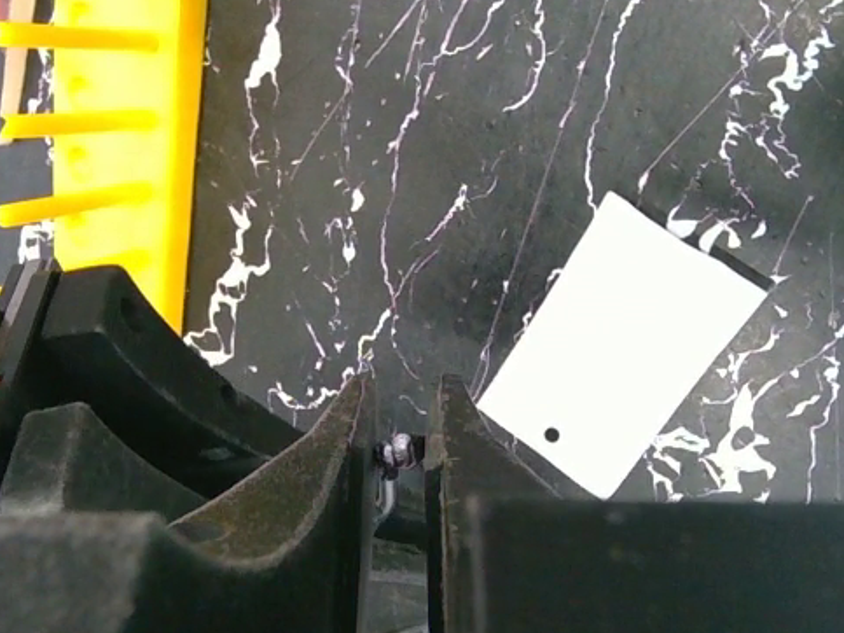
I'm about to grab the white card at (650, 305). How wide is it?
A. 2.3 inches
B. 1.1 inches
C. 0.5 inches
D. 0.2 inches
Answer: A. 2.3 inches
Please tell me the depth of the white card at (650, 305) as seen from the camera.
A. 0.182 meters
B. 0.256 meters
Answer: B. 0.256 meters
